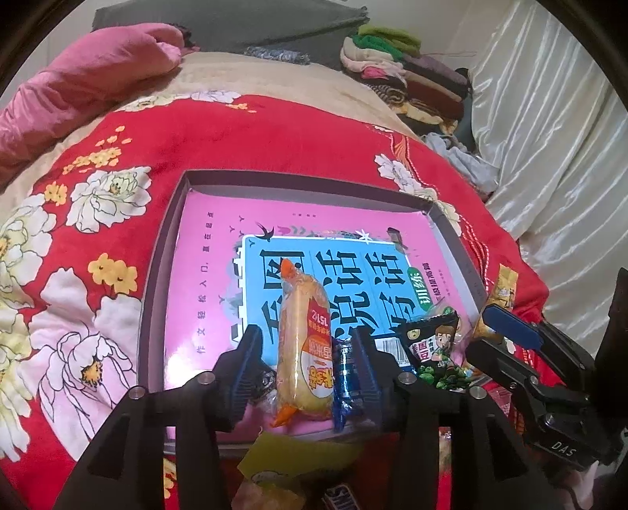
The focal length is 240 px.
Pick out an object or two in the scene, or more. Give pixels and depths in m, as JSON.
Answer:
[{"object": "blue wrapper", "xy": [346, 377], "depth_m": 0.133}, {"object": "shallow box", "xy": [156, 298], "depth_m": 0.137}, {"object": "orange packet", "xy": [304, 346], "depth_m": 0.121}, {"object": "red flowered blanket", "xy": [275, 133], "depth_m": 0.354}]

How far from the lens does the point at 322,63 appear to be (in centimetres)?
140.5

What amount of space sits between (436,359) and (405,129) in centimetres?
72.5

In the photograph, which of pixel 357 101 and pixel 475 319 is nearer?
pixel 475 319

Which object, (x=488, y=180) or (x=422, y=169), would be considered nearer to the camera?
(x=422, y=169)

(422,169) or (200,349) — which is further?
(422,169)

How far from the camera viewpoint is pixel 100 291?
12.0 cm

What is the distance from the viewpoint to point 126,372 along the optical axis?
0.113 meters

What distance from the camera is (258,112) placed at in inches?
15.92

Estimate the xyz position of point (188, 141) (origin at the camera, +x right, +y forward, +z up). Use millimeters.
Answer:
(-171, 279, 160)

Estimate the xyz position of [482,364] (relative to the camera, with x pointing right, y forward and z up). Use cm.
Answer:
(10.4, 11.3, -6.5)

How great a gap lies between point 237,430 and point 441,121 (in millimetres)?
1888

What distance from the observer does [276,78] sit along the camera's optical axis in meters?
0.703

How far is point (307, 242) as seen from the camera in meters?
0.225

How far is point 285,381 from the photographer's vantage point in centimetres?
11.0

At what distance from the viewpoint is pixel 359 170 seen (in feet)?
1.143

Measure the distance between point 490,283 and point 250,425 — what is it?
0.995 feet

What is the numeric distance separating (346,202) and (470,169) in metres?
1.302
